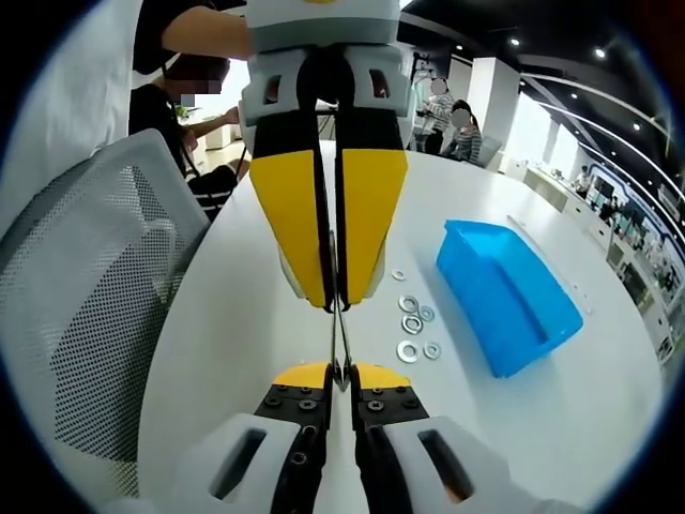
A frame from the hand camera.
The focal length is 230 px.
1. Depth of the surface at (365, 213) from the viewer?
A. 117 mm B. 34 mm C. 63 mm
C.
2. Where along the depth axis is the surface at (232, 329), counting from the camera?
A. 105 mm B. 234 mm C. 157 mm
C.
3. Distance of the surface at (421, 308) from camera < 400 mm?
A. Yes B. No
A.
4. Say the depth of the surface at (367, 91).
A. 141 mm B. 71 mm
B.
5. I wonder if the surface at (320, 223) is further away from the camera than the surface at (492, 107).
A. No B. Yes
A.
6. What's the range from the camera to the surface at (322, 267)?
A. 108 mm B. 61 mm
B.
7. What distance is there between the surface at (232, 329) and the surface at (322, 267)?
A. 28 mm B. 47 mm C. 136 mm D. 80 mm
C.
